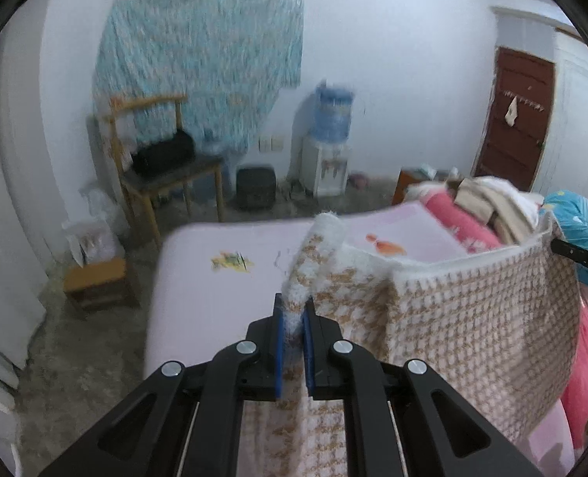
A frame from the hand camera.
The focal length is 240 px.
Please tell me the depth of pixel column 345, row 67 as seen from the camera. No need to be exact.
1.3 meters

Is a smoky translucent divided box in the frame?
No

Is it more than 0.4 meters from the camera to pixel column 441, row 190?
Yes

